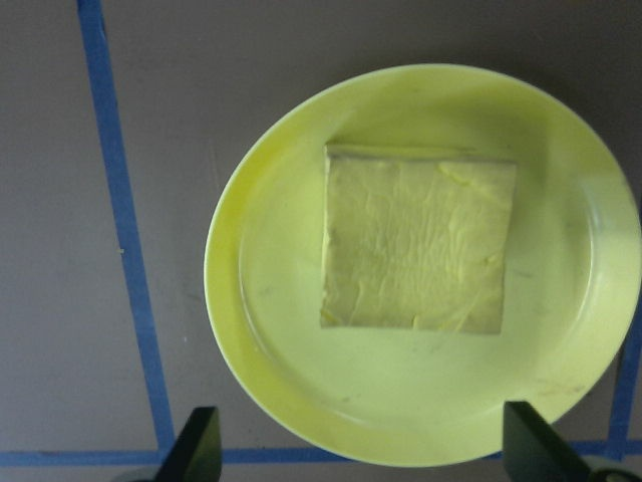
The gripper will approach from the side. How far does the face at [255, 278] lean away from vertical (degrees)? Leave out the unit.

87

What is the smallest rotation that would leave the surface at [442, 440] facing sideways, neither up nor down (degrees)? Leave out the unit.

45

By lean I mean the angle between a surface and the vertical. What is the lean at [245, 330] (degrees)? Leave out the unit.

43

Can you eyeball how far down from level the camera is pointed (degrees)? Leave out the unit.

73

